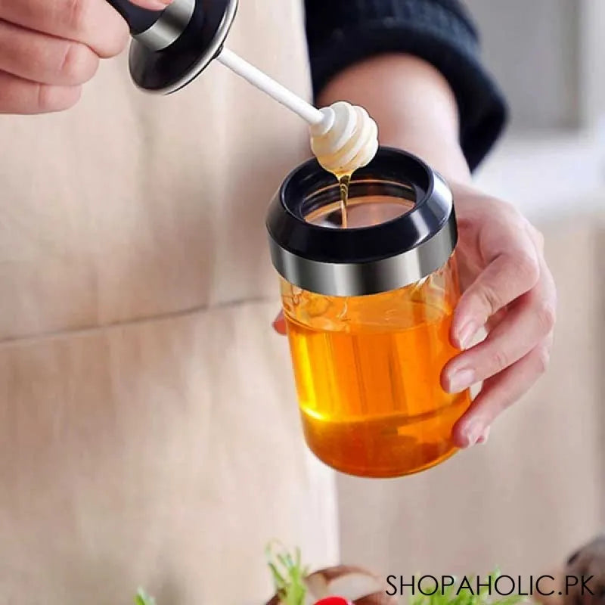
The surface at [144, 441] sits 75.1 centimeters from the camera.
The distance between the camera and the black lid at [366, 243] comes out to 60.6 centimeters.
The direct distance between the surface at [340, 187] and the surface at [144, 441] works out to 18.3 centimeters.
